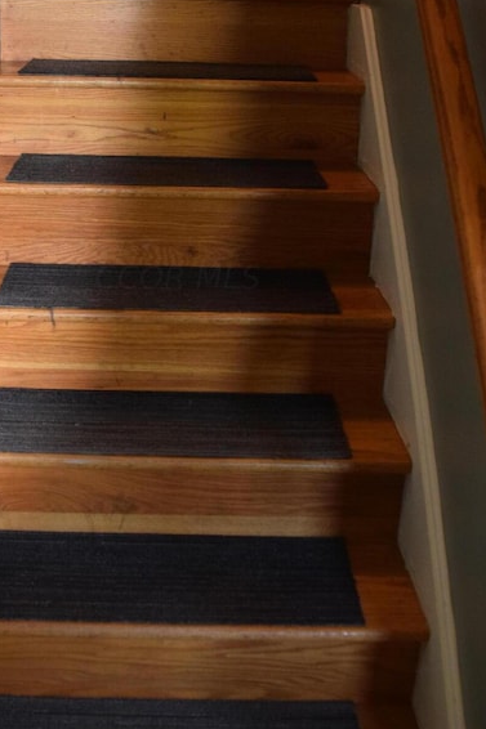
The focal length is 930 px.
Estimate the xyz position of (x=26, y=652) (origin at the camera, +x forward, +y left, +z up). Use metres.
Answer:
(1.51, 0.35, -0.46)

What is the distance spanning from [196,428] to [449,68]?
0.79 meters

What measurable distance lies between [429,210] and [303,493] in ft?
1.77

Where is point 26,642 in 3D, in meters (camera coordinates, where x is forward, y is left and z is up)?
(1.50, 0.34, -0.44)

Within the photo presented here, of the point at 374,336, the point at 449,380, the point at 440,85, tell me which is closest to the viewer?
the point at 440,85

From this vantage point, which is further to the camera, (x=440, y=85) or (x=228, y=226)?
(x=228, y=226)

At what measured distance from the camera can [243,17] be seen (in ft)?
7.43

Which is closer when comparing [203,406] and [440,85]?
[440,85]

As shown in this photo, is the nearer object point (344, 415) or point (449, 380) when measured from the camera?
point (449, 380)

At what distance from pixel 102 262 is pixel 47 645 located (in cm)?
81

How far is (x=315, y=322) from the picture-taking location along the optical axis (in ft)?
5.77

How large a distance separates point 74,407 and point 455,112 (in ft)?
3.01

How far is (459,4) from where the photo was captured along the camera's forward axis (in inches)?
57.6

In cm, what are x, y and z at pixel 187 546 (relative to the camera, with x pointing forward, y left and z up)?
(166, 10, -32)

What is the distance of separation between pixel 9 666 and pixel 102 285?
731mm

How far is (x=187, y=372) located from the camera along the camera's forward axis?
182 centimetres

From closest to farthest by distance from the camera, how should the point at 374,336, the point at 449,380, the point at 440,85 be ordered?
the point at 440,85
the point at 449,380
the point at 374,336

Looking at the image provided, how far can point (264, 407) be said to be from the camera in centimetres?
180

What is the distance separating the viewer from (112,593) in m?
1.55

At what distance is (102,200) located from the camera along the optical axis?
189 centimetres

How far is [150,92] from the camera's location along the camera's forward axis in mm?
2045

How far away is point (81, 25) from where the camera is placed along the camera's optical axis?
2249 millimetres

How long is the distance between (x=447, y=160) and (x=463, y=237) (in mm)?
114
